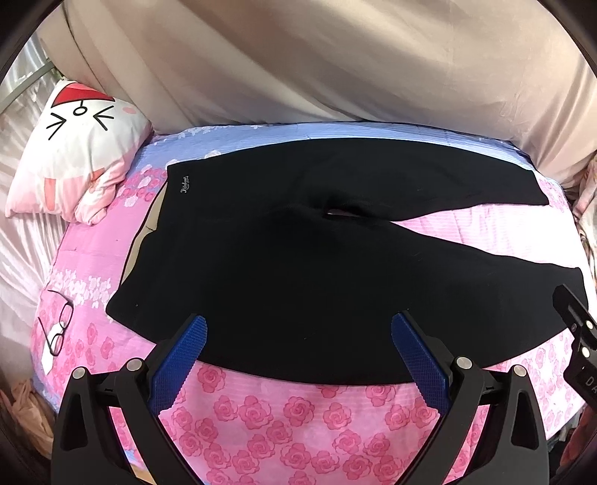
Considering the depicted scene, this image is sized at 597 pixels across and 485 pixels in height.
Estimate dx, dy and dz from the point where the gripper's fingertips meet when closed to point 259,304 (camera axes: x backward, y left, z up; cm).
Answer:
(-13.6, 4.9, -3.0)

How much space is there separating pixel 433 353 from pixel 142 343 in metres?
0.331

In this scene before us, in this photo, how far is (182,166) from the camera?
425 mm

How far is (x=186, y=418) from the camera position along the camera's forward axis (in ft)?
0.639

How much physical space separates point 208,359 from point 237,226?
0.620 feet

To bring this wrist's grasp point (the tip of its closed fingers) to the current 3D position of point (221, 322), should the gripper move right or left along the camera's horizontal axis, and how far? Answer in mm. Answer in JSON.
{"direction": "left", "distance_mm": 94}

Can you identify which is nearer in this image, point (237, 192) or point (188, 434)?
point (188, 434)

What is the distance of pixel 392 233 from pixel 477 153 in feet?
1.273

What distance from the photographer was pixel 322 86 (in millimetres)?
363

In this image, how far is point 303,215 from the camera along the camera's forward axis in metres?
0.328

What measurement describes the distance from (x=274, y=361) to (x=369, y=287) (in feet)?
0.466

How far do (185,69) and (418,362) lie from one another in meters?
0.551

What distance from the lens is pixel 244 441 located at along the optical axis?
0.600ft

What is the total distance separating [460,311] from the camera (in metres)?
0.251

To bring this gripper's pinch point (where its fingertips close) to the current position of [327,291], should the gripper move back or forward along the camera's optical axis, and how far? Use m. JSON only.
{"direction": "forward", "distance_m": 0.141}

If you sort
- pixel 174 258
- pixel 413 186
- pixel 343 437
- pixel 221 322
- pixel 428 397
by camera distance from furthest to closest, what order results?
pixel 413 186 → pixel 174 258 → pixel 221 322 → pixel 343 437 → pixel 428 397

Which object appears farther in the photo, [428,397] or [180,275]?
[180,275]

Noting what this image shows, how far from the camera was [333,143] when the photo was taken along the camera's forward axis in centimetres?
41.2

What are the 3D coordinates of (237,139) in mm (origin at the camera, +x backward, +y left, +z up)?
(-472, 143, 250)

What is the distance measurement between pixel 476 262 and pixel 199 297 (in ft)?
1.340

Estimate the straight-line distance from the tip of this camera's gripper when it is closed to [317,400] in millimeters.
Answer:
149

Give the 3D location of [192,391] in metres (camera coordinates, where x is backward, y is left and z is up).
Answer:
(-0.213, 0.128, -0.167)

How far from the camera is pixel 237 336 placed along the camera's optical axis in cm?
24.7

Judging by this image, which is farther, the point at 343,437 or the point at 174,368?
the point at 343,437

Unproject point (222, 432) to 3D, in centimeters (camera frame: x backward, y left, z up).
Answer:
(-18.8, 8.8, -20.5)

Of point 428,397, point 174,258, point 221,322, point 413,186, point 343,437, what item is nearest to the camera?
point 428,397

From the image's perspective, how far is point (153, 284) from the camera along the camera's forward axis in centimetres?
28.6
